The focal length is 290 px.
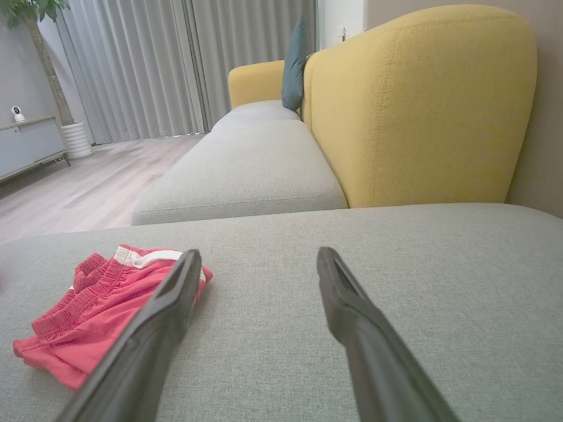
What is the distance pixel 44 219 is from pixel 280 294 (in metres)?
1.910

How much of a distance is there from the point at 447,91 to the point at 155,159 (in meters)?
2.638

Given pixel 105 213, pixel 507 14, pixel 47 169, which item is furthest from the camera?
pixel 47 169

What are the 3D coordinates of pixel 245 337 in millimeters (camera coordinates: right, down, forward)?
(-35, 122, 268)

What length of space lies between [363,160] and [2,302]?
0.672 m

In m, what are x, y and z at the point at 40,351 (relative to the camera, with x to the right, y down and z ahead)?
(-0.221, 0.129, 0.232)

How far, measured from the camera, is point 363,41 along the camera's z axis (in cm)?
69.7

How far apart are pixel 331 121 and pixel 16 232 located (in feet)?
5.757

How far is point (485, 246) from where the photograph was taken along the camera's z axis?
38.6 centimetres

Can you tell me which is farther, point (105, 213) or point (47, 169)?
point (47, 169)

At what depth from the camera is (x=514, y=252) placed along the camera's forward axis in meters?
0.372

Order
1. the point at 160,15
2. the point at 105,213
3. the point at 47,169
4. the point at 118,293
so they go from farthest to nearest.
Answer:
the point at 160,15 → the point at 47,169 → the point at 105,213 → the point at 118,293

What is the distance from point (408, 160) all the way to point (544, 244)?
0.889 ft

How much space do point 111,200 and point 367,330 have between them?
6.745 feet

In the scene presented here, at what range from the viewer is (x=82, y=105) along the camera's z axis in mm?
3638

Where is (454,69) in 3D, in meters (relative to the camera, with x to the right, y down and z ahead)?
(0.296, -0.243, 0.536)

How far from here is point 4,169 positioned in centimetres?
208.7

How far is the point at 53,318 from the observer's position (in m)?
0.248

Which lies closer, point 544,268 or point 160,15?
point 544,268

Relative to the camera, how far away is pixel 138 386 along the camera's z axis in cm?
5.8

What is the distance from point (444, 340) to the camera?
0.844 ft

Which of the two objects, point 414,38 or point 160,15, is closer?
point 414,38

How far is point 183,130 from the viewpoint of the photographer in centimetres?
381.4
